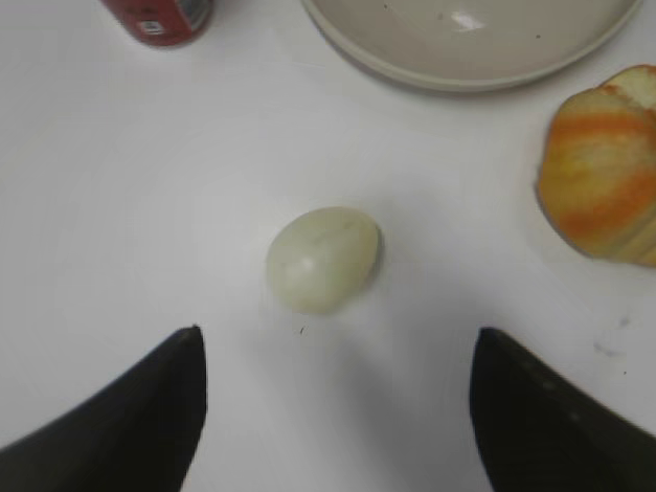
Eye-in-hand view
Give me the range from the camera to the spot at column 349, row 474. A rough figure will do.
approx. 30 cm
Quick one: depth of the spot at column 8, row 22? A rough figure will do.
approx. 32 cm
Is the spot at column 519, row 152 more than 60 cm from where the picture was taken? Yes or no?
no
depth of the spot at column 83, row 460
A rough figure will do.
approx. 7 cm
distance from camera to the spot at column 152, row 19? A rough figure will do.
approx. 30 cm
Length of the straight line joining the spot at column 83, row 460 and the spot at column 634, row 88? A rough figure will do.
approx. 32 cm
